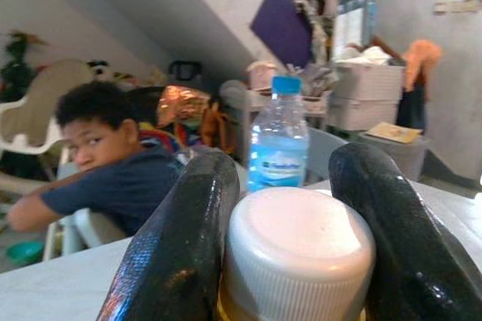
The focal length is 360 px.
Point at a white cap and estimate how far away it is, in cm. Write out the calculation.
Pixel: (297, 263)
Opposite edges: (223, 269), (370, 279)
Span in pixels = √((370 − 223)² + (279 − 269)²) = 147 px
Actual span ≈ 2.6 cm
Distance from the camera = focal length × actual span / span in pixels = 360 × 2.6 / 147 = 6.4 cm
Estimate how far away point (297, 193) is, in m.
0.08
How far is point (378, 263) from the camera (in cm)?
6.5
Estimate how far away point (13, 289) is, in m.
0.33
